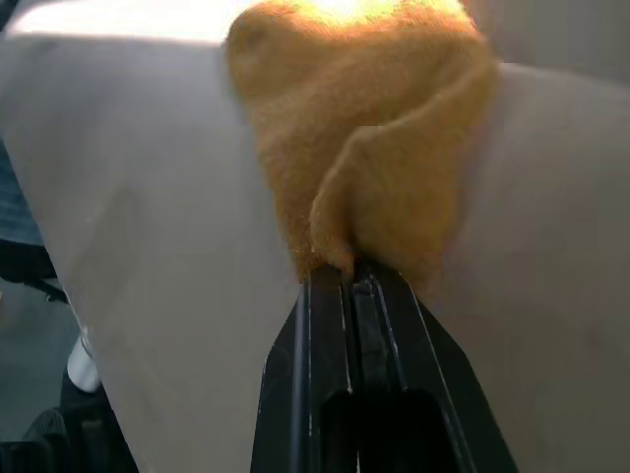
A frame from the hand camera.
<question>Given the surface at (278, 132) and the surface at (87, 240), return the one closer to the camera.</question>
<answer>The surface at (278, 132).</answer>
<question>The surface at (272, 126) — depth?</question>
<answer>~11.4 cm.</answer>
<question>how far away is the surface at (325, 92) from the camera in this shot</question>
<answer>~10.8 cm.</answer>
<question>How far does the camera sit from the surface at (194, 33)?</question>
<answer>~22.5 cm.</answer>
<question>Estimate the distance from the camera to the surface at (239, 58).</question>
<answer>~14.1 cm.</answer>
